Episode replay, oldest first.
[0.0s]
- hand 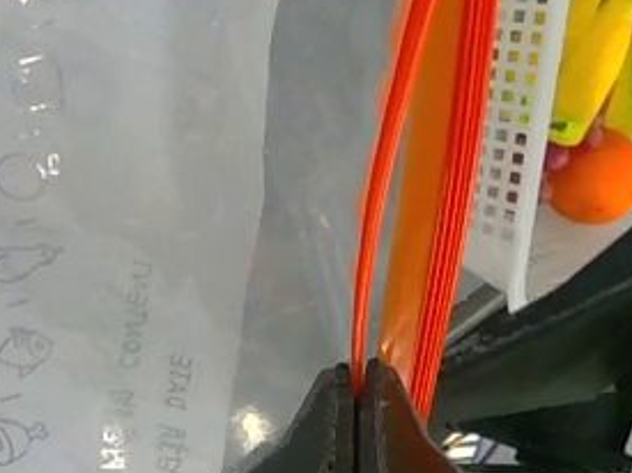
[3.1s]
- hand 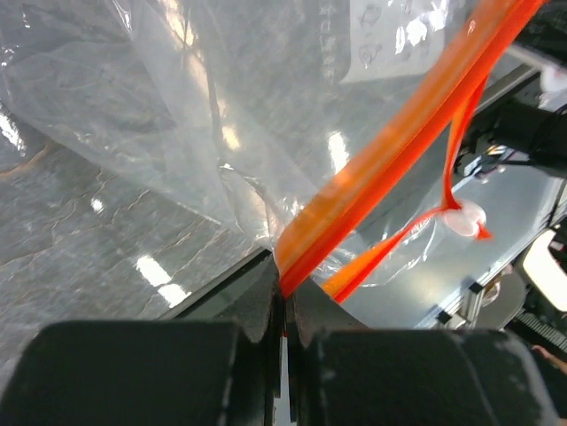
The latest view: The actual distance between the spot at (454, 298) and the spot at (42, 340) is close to 89.5 cm.
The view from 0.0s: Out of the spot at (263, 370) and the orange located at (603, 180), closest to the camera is the spot at (263, 370).
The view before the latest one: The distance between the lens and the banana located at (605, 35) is 59.1 cm.
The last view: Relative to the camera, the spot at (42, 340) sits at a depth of 3.3 cm.
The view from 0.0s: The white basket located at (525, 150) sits 44.9 cm from the camera.
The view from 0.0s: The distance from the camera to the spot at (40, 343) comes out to 36.7 cm.
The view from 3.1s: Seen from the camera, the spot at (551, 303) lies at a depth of 260.2 cm.
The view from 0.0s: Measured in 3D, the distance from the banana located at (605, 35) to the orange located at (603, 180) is 11.0 cm.
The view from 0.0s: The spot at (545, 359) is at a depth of 18.1 cm.
